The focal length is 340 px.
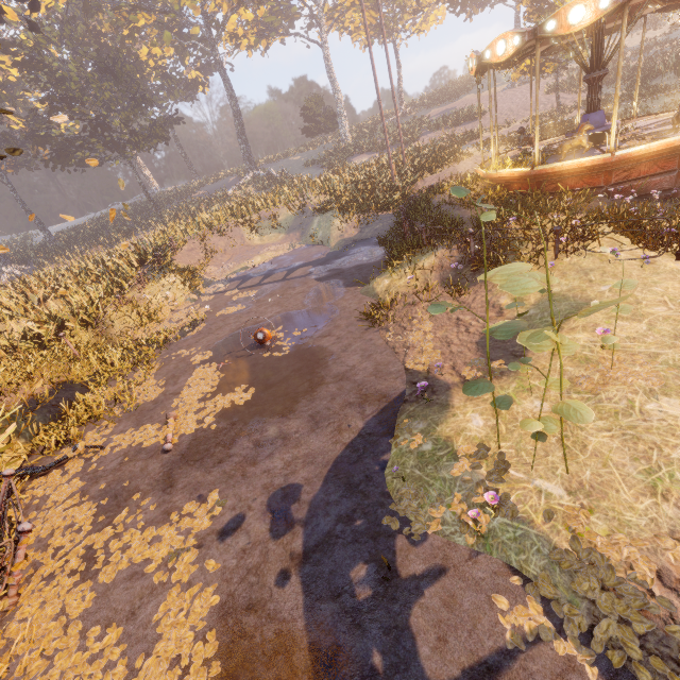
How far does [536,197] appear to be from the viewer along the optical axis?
35.9 feet

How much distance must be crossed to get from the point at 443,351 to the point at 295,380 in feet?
10.5

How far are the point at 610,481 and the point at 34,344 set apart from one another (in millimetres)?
16527

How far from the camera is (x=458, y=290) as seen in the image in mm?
8484

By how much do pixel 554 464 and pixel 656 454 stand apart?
979mm

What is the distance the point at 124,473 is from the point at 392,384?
535cm

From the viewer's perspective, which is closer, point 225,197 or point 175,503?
point 175,503

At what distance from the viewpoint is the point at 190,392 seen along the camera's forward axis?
834 cm

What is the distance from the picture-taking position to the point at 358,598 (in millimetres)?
3619

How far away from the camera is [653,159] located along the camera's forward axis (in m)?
9.90

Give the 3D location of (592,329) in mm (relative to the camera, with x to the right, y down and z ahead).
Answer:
(4120, -165, 5551)

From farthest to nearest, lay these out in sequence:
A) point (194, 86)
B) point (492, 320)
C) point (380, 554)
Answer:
point (194, 86), point (492, 320), point (380, 554)

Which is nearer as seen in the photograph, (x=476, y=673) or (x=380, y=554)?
(x=476, y=673)

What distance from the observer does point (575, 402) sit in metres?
3.36

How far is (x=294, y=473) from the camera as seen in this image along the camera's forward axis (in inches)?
209

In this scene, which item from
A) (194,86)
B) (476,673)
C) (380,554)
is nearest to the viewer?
(476,673)

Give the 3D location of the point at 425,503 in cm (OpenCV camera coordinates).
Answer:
(107, 203, 424)

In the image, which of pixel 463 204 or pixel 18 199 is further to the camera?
pixel 18 199

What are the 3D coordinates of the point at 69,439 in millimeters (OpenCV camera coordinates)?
(-6400, 2351, 8047)

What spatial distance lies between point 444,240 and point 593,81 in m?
8.47

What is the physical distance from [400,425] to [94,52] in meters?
61.2

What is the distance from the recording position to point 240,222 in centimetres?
2222

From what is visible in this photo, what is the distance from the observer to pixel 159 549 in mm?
4793
